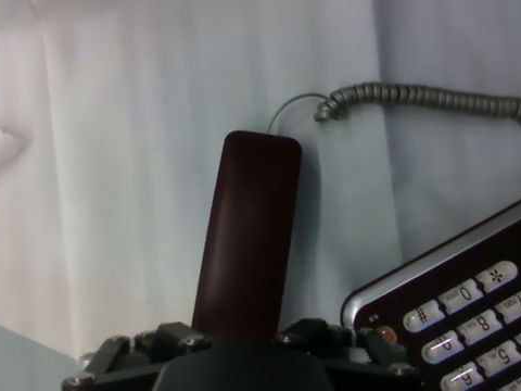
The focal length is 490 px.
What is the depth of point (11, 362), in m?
0.30
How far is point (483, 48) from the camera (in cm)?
30.3
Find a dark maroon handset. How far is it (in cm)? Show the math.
Position in the image: (253, 206)
Endpoints: (207, 233), (288, 245)
Span in pixels = √((288 - 207)² + (245 - 233)²) = 82 px
Real span ≈ 4.6 cm
Distance = focal length × real span / span in pixels = 490 × 4.6 / 82 = 27.5 cm
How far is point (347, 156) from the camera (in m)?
0.30
